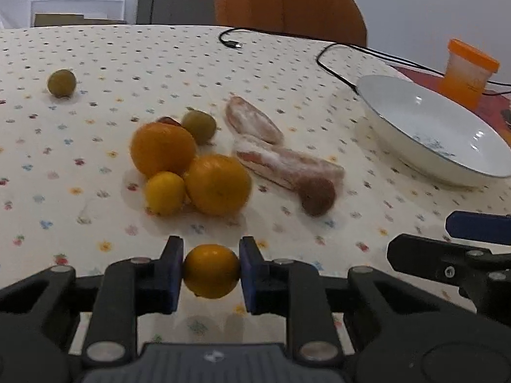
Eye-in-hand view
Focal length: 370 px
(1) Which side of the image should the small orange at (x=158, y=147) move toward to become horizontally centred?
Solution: right
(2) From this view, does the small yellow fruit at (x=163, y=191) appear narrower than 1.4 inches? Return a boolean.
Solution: true
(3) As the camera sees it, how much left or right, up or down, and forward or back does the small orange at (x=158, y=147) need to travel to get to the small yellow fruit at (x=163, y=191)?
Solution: 0.2 inches to the right, 1.0 inches down, 0.6 inches back
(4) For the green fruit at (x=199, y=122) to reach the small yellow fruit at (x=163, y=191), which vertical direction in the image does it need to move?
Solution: down
